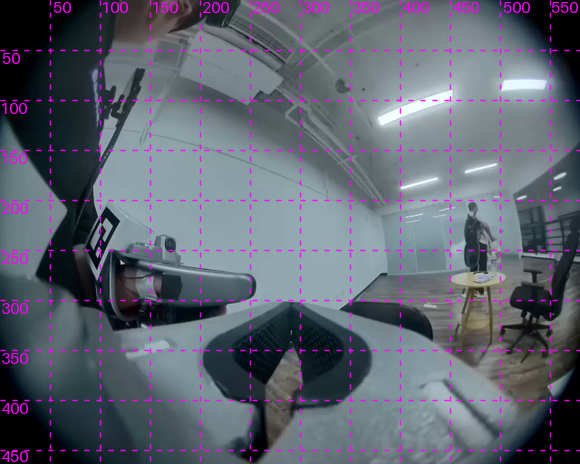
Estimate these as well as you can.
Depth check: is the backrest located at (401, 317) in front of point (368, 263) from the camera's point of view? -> Yep
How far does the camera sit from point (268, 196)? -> 1.44 m
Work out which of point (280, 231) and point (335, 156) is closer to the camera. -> Point (280, 231)
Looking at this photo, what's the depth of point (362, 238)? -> 3.30 m
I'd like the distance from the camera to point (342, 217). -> 2.59 m
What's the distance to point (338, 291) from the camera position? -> 2.16 m
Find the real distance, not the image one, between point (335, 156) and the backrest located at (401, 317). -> 2.33 m
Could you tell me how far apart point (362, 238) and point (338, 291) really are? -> 1.75 m
